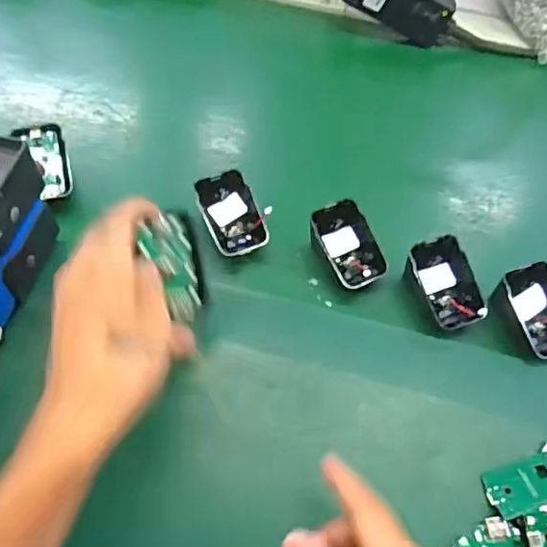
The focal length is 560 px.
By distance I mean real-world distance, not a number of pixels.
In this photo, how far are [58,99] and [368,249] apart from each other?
13.54 inches

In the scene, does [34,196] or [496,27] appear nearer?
[34,196]

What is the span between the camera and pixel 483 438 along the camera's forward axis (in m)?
0.384

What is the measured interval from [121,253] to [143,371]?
0.230 feet

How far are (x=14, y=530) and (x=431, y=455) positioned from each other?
25.3 cm

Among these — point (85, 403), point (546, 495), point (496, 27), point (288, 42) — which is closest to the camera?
point (85, 403)

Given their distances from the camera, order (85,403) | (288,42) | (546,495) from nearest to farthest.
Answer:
(85,403) < (546,495) < (288,42)

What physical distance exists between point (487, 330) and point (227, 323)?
202 millimetres

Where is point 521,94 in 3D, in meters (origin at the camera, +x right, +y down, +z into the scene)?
(0.327, -0.235, 0.737)

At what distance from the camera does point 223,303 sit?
0.426 meters

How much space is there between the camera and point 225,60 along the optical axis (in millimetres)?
729

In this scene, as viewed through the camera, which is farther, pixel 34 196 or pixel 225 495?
pixel 34 196

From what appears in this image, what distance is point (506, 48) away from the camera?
63.6cm

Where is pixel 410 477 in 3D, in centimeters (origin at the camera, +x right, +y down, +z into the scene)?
(9.0, 13.3, 36.1)

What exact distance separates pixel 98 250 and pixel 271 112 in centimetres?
53.0

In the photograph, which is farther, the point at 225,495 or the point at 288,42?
the point at 288,42

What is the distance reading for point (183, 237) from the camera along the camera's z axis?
0.375 metres

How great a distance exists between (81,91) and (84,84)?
0.014m

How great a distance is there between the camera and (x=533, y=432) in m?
0.395

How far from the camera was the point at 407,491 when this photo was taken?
0.356 metres

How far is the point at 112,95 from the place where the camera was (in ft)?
1.877

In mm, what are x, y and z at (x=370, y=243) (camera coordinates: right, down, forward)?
(77, -24, 445)

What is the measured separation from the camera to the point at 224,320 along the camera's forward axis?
41.7cm
